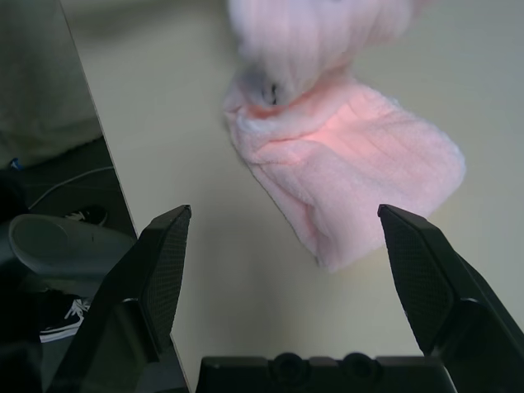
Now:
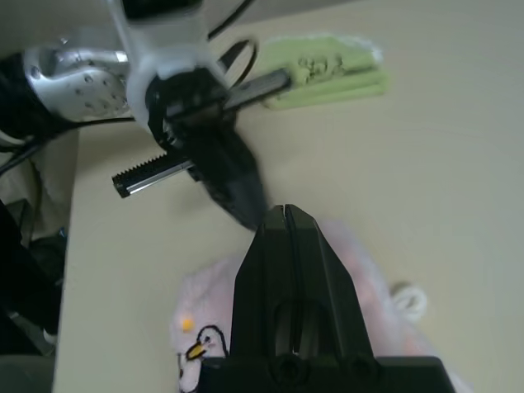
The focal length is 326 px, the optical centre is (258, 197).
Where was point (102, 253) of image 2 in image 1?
[128, 114]
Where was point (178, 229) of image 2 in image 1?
[191, 93]
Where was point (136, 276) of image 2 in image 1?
[164, 127]
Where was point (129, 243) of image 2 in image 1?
[150, 106]
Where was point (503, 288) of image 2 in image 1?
[442, 114]
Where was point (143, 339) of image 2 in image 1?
[183, 166]
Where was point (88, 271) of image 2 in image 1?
[120, 127]
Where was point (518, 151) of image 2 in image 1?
[457, 24]
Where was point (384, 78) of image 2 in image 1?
out of view
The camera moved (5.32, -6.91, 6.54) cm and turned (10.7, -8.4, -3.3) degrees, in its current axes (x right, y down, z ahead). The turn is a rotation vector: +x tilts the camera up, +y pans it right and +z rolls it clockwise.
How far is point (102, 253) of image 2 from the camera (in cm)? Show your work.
In image 1: (128, 114)
Lens distortion: small
Corrected for the turn = (128, 114) rotated by (-10.7, 8.4, 3.3) degrees = (187, 173)
Shift in x = 187 - 102 = 85 px
Pixels from centre = 187 - 258 = -71 px
Depth = (focal length * move right - pixels from centre * move ahead) / shift = (326 * 5.32 - (-71) * 6.54) / 85 = (1734.32 - (-464.34)) / 85 = 2198.66 / 85 = 25.9 cm
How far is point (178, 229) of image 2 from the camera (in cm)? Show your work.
In image 1: (191, 93)
Lens distortion: small
Corrected for the turn = (191, 93) rotated by (-10.7, 8.4, 3.3) degrees = (246, 156)
Shift in y = 156 - 229 = -73 px
Pixels from centre = 156 - 197 = -41 px
Depth = (focal length * move down - pixels from centre * move ahead) / shift = (326 * (-6.91) - (-41) * 6.54) / (-73) = (-2252.66 - (-268.14)) / (-73) = -1984.52 / (-73) = 27.2 cm
